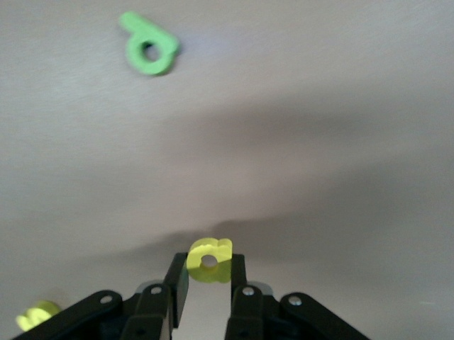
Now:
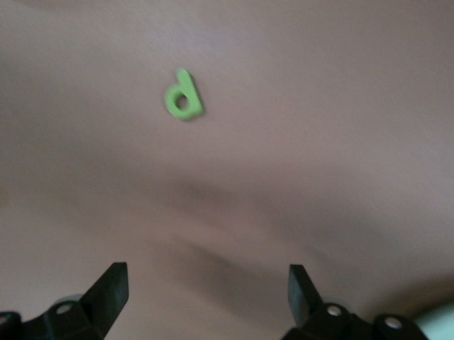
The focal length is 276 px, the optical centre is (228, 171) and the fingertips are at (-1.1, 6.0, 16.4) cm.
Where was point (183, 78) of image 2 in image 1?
[132, 23]
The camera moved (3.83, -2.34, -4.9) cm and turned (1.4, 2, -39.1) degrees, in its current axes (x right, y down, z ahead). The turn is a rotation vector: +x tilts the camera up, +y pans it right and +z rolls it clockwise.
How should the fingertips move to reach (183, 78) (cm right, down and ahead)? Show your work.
Same point in image 1: (132, 23)
Lens distortion: small
Without the rotation = (132, 23) rotated by (-1.4, -2, 39.1) degrees = (236, 0)
Shift in y = 0 − 78 = -78 px
Pixels from centre = 0 − 171 = -171 px
Depth = (focal length × move down − pixels from centre × move ahead) ÷ shift = (276 × (-2.34) − (-171) × (-4.9)) ÷ (-78) = (-645.84 − 837.9) ÷ (-78) = -1483.74 ÷ (-78) = 19.0 cm
Right of the camera = (x − centre x) × depth ÷ focal length = (183 − 228) × 19.0 ÷ 276 = -3.1 cm
Down from the camera = (y − centre y) × depth ÷ focal length = (78 − 171) × 19.0 ÷ 276 = -6.4 cm
Offset = (right, down, depth) − fingertips = (-3.1, -6.4, 19.0) − (-1.1, 6.0, 16.4) = (-2.0, -12.4, 2.6) cm
Would closing now pinch that exact spot? no
